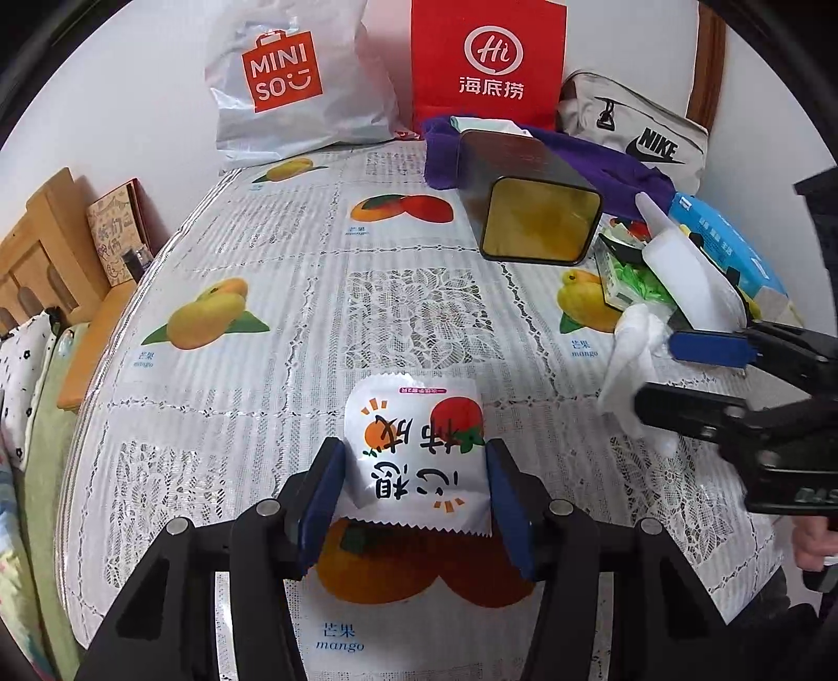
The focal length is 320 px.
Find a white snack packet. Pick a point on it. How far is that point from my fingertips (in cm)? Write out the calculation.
Where the fingertips would meet: at (413, 447), depth ≈ 13.1 cm
White snack packet: at (411, 436), depth ≈ 11.5 cm
Forward = object depth - fingertip depth = 11.5 - 13.1 = -1.6 cm
Right of the fingertips ≈ 0.0 cm
Down from the fingertips ≈ -0.9 cm
Straight-line distance = √(forward² + right² + down²) = √((-1.6)² + 0.0² + (-0.9)²) = 1.8 cm
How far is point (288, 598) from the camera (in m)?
0.087
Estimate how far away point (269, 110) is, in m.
0.263
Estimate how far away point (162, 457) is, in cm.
11.3
